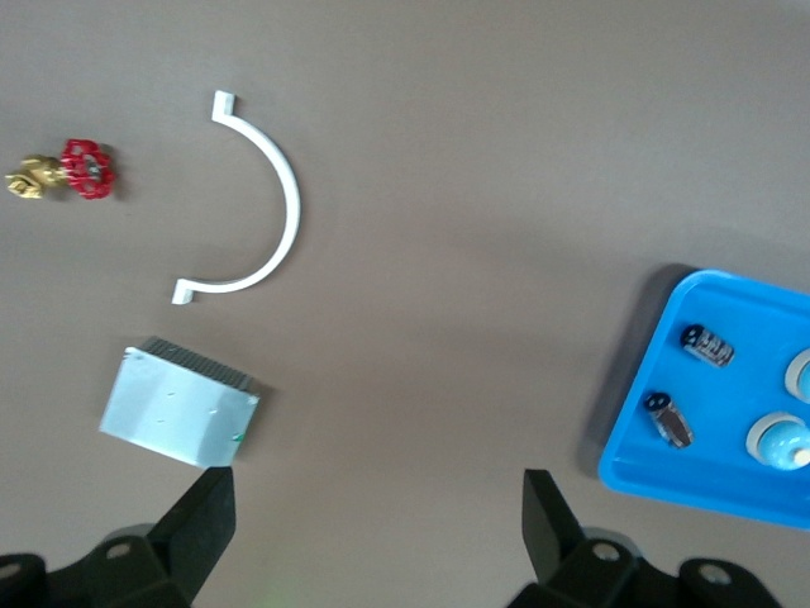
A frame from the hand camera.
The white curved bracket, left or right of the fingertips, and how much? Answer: Close to 0.148 m left.
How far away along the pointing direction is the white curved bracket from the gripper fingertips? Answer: Looks like 0.271 m.
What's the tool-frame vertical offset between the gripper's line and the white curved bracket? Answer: A correction of 0.217 m up.
